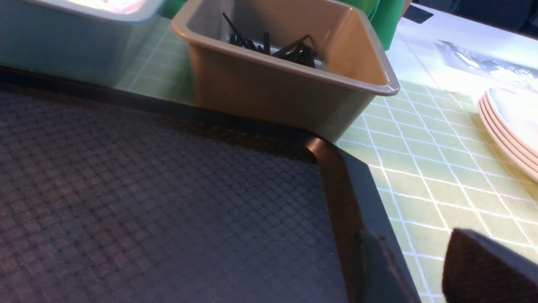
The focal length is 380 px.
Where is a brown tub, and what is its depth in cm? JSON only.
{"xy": [273, 88], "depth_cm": 37.7}
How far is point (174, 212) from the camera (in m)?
0.288
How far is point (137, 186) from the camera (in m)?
0.298
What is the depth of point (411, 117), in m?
0.541
